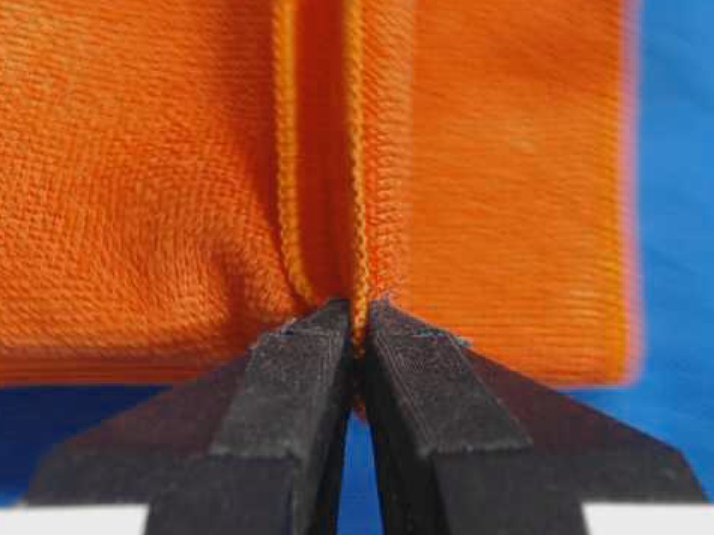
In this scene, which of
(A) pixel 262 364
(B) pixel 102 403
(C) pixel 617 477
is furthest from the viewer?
(B) pixel 102 403

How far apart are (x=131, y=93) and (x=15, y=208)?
0.101 ft

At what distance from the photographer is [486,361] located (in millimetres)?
124

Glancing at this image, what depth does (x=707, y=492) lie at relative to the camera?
18.8 centimetres

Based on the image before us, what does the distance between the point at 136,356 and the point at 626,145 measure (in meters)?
0.105

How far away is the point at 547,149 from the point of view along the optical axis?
0.190m

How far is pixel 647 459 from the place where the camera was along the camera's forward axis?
90mm

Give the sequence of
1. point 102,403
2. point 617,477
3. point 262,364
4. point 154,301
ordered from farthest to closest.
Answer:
point 102,403 > point 154,301 > point 262,364 > point 617,477

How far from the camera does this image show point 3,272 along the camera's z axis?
15.8 centimetres

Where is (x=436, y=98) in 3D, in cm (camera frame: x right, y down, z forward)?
(1.6, -3.4, 19.2)

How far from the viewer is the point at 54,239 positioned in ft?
0.531

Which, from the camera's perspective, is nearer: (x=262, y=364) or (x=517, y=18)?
(x=262, y=364)

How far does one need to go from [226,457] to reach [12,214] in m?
0.090

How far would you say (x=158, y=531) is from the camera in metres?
0.077

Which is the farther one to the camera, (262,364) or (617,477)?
(262,364)

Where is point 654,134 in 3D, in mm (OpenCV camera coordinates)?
(65, -29, 213)

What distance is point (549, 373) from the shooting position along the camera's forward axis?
6.77 inches

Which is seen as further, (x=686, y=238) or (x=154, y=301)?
(x=686, y=238)

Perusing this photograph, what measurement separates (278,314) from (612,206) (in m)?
0.073

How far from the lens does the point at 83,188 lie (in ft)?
0.547

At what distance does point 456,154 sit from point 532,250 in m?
0.024

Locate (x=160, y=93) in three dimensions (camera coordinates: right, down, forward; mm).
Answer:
(-36, -32, 177)
